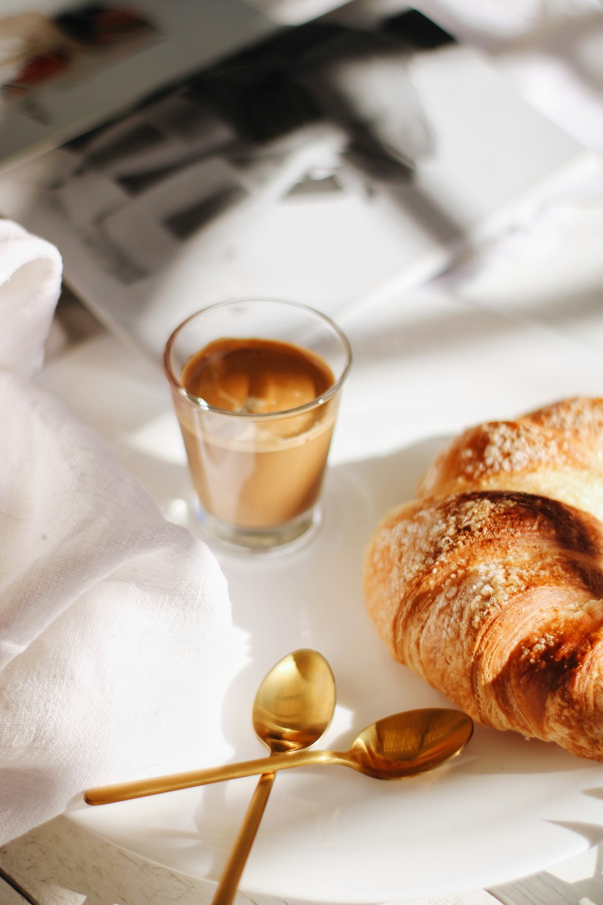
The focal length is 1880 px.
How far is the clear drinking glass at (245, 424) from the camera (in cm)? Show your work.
Edge pixels: (256, 299), (257, 550)
Physical span ≈ 9.0 cm
Span in pixels = √((257 - 256)² + (550 - 299)²) = 251 px
Distance = focal length × physical span / span in pixels = 1880 × 9.0 / 251 = 67.4 cm
